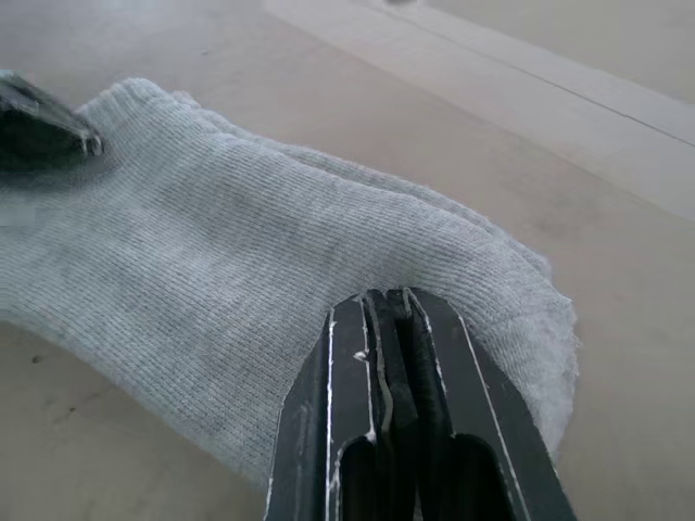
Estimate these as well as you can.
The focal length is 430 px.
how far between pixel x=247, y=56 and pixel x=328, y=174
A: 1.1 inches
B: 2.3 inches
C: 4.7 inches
C
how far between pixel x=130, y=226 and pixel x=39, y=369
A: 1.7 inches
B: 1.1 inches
A
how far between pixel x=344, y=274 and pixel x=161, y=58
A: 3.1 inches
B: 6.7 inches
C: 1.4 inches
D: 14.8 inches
B
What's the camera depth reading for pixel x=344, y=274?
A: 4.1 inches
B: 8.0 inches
A
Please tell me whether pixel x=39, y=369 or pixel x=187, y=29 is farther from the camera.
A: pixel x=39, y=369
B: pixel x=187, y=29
B
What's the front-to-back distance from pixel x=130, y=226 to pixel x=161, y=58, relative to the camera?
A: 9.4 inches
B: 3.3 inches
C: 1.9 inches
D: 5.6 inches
B
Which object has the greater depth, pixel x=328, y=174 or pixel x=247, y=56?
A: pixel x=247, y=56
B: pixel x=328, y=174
A
